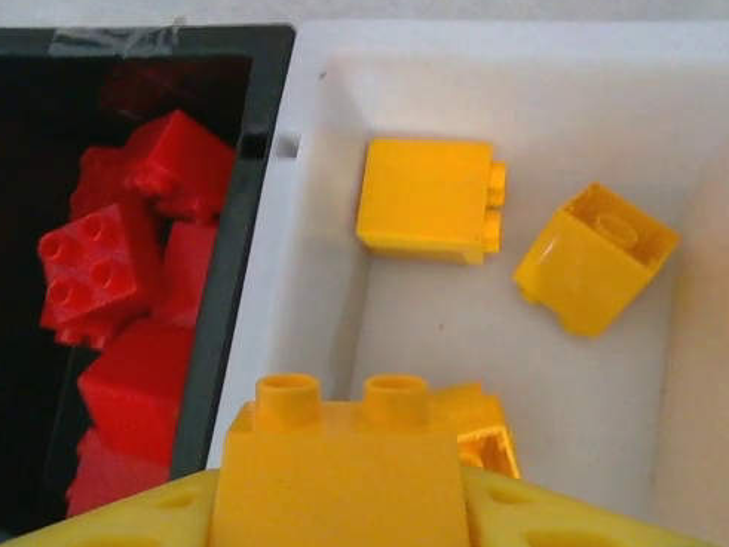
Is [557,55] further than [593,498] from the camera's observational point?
No

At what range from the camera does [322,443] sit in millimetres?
75

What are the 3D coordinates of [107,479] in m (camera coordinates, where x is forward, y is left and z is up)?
(0.187, 0.085, -0.068)

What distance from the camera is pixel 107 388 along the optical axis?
166 millimetres

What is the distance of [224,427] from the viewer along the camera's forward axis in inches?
5.25

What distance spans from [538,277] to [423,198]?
42 millimetres

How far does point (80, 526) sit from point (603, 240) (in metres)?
0.146

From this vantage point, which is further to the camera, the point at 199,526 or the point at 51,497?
the point at 51,497

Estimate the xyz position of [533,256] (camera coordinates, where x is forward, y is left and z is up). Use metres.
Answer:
(0.180, -0.051, 0.005)

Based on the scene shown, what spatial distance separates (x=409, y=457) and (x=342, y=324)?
11.5 centimetres

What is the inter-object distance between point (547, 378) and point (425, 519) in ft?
0.430

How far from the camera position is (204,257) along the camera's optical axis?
19.4 cm

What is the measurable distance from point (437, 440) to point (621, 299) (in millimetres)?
112

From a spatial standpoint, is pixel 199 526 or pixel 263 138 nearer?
pixel 199 526

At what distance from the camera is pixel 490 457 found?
0.540 feet

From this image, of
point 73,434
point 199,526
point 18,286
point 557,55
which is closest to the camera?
point 199,526

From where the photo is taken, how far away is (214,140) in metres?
0.187

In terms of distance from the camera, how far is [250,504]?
2.83 inches

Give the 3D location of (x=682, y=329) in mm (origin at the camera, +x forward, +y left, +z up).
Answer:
(174, -92, -16)

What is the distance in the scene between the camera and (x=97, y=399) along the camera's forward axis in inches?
6.64

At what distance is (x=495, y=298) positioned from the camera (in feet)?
0.658

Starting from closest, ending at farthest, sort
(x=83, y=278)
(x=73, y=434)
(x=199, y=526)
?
(x=199, y=526)
(x=83, y=278)
(x=73, y=434)

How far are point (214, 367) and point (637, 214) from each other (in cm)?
13.6
